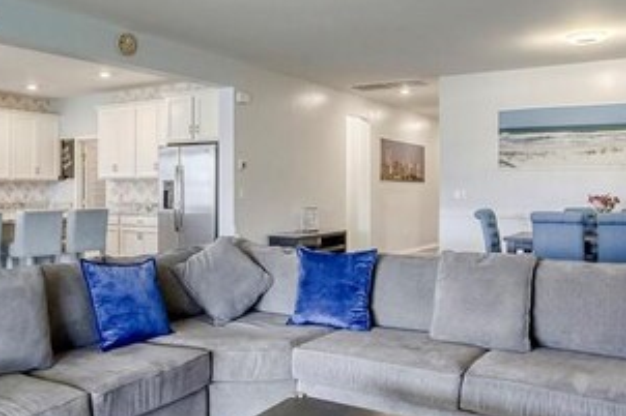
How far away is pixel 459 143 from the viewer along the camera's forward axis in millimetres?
7767

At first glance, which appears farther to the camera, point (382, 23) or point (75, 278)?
point (382, 23)

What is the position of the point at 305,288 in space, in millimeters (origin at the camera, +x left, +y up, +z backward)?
(52, -446, -3427)

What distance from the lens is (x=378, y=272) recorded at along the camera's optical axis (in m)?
3.46

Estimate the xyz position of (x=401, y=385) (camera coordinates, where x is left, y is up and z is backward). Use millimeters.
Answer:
(-372, -771, -2721)

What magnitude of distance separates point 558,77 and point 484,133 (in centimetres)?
102

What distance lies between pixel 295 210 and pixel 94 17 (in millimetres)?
3650

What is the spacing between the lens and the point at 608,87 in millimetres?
6964

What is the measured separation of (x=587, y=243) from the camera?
15.9 ft

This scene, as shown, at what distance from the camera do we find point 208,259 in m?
3.58

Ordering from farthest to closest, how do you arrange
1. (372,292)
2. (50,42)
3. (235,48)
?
(235,48) > (50,42) > (372,292)

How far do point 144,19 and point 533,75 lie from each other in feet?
15.2

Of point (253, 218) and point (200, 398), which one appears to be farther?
point (253, 218)

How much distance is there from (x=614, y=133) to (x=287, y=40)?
3808mm

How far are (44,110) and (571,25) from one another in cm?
738

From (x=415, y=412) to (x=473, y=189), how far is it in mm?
5336

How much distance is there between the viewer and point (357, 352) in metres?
2.87

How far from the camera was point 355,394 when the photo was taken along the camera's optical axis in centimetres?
286

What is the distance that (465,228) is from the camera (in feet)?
25.6

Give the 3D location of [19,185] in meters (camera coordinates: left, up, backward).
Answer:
(4.48, 0.35, -8.99)

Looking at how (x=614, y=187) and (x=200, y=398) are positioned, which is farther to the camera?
(x=614, y=187)

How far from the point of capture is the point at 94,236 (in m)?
5.85

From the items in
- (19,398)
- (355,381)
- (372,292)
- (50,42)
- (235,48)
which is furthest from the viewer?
(235,48)
